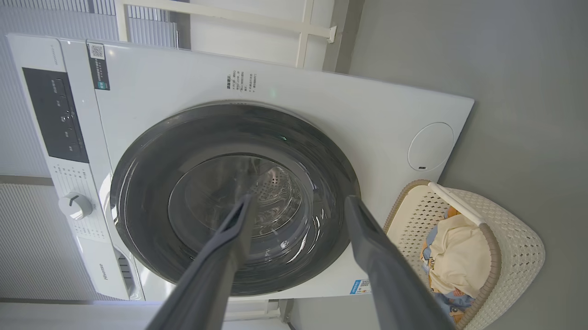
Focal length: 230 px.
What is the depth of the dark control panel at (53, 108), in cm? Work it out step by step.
Real span: about 14.7 cm
Edges: (44, 70), (66, 159)
Apparent span = sqrt((66 - 44)^2 + (159 - 70)^2) = 92 px
Distance = focal length * real span / apparent span = 230 * 14.7 / 92 = 36.8 cm
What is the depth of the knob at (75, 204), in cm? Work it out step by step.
Real span: about 5.2 cm
Edges: (68, 193), (83, 217)
Apparent span = sqrt((83 - 68)^2 + (217 - 193)^2) = 28 px
Distance = focal length * real span / apparent span = 230 * 5.2 / 28 = 42.7 cm
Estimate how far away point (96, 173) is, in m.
0.393
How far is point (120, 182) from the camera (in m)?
0.362
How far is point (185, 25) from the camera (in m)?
0.976
